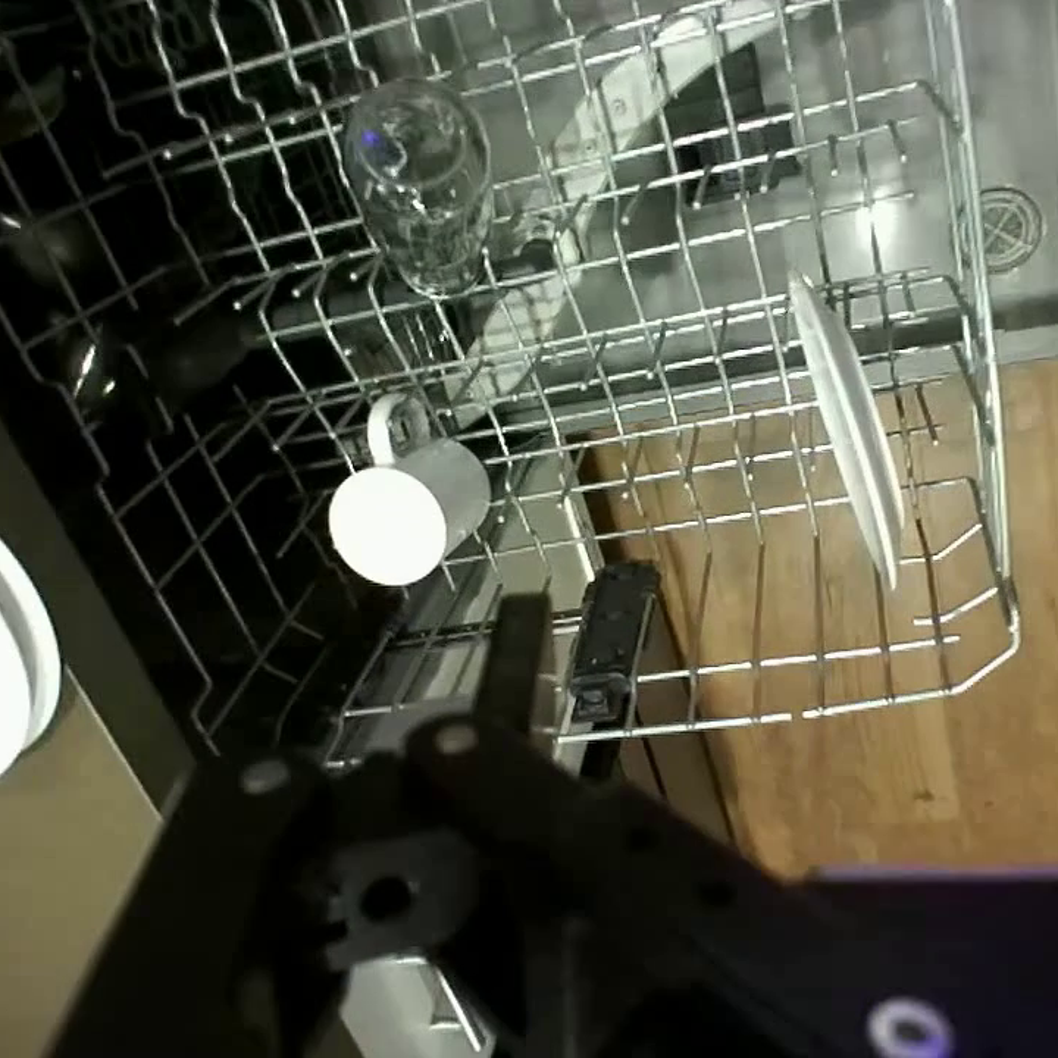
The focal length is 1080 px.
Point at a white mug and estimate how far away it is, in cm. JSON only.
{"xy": [412, 501], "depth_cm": 69.9}
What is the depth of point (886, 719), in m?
1.63
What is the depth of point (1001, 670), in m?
1.55
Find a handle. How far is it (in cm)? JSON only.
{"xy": [391, 401], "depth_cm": 72.1}
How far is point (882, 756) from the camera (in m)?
1.67
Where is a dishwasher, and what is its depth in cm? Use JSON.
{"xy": [91, 137], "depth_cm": 69.3}
